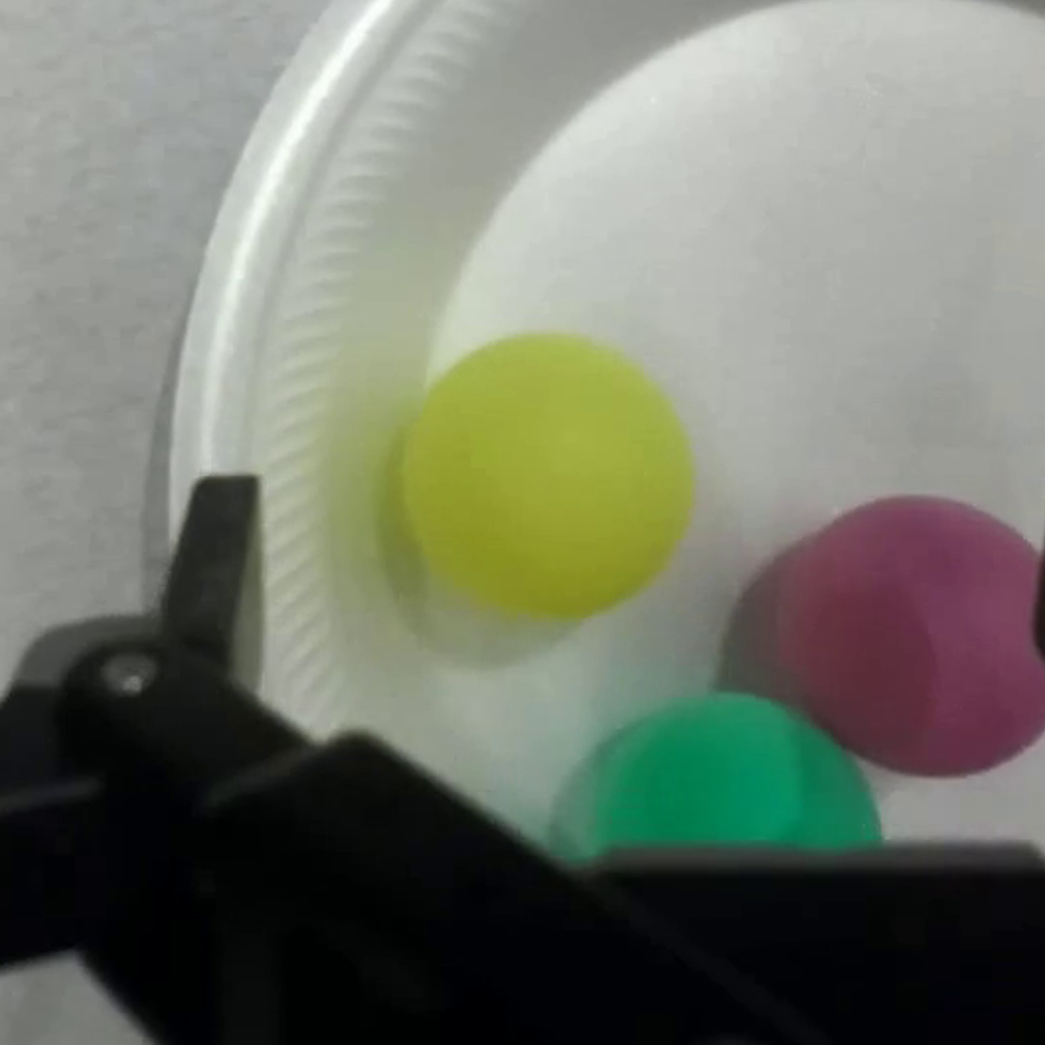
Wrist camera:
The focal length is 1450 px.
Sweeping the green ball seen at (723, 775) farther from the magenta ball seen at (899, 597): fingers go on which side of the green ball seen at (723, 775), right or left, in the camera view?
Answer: right
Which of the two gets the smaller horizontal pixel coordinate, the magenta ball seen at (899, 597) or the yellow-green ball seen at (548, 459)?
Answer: the yellow-green ball
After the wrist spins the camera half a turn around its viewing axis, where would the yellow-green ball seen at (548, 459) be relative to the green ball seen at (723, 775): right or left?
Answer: right
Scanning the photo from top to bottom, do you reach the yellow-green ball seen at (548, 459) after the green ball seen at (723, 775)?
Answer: no
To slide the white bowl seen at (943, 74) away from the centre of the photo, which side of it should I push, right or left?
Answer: left
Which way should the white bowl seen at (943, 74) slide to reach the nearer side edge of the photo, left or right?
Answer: right
